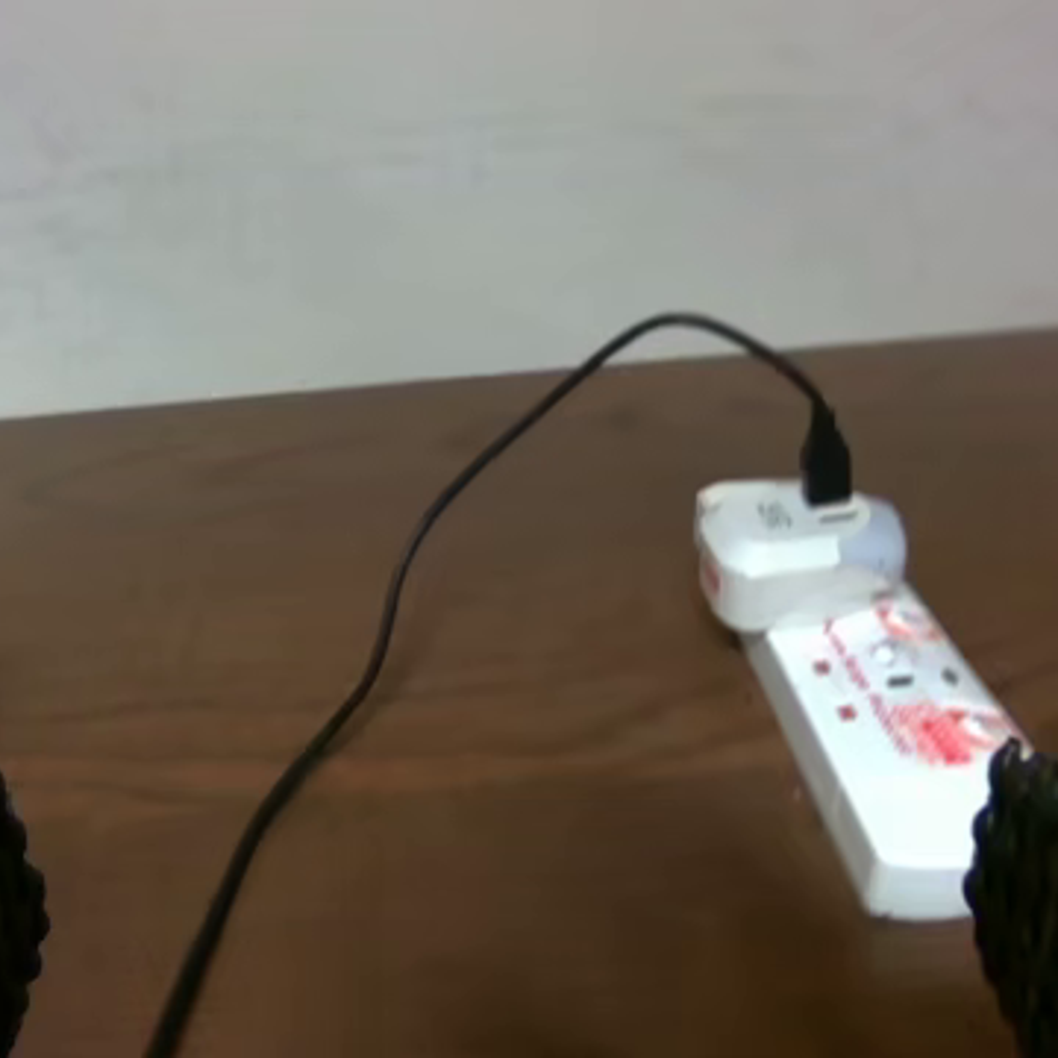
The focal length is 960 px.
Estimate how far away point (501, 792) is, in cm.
31.7
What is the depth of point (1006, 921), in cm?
8.5
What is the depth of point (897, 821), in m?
0.26
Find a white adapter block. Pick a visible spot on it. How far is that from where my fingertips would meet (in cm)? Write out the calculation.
Where the fingertips would meet: pixel (483, 875), depth ≈ 9.5 cm
White adapter block: pixel (894, 724), depth ≈ 29.5 cm
Forward = object depth - fingertip depth = 29.5 - 9.5 = 20.0 cm
Right of the fingertips ≈ 12.7 cm
Down from the fingertips ≈ 2.7 cm
Total distance = √(forward² + right² + down²) = √(20.0² + 12.7² + 2.7²) = 23.8 cm
